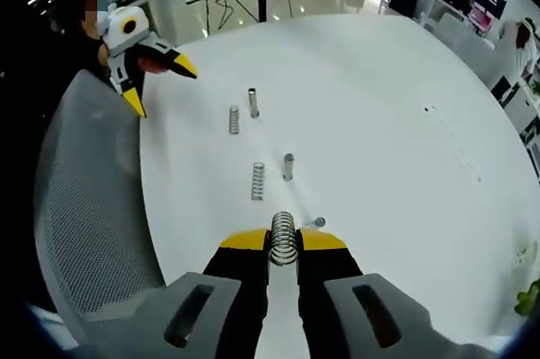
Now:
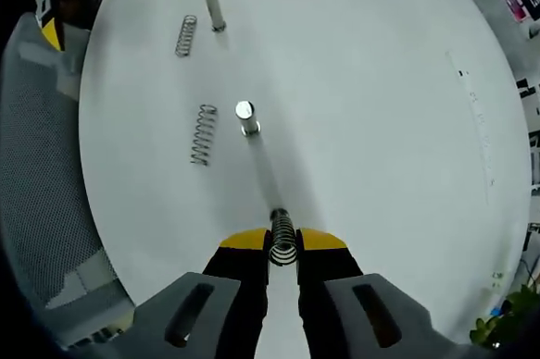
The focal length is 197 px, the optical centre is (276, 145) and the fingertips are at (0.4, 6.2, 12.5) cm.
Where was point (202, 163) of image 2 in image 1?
[259, 199]
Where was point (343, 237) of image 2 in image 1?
[344, 238]
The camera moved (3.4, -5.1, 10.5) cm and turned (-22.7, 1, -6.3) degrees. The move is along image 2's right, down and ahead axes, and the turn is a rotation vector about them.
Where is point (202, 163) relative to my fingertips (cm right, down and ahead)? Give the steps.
Same point in image 1: (259, 199)
Lens distortion: small
Without the rotation = (259, 199) rotated by (22.7, -1, 6.3) degrees = (255, 117)
Shift in x = 255 - 202 = 53 px
Pixels from centre = 255 - 276 = -21 px
Depth = (focal length × move right - pixels from centre × move ahead) / shift = (197 × 3.4 - (-21) × 10.5) / 53 = (669.8 - (-220.5)) / 53 = 890.3 / 53 = 16.8 cm
Right of the camera ≈ -6.6 cm
Down from the camera ≈ 1.6 cm
Offset = (right, down, depth) - fingertips = (-6.6, 1.6, 16.8) - (0.4, 6.2, 12.5) = (-7.0, -4.6, 4.3) cm
Would closing now pinch that exact spot? no
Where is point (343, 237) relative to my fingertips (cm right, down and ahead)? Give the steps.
Same point in image 1: (344, 238)
Lens distortion: too large to triangulate
Depth by eye ≈ 16.1 cm
Right of the camera ≈ 6.2 cm
Down from the camera ≈ 8.6 cm
Offset = (right, down, depth) - fingertips = (6.2, 8.6, 16.1) - (0.4, 6.2, 12.5) = (5.8, 2.4, 3.6) cm
Would closing now pinch that exact spot? no
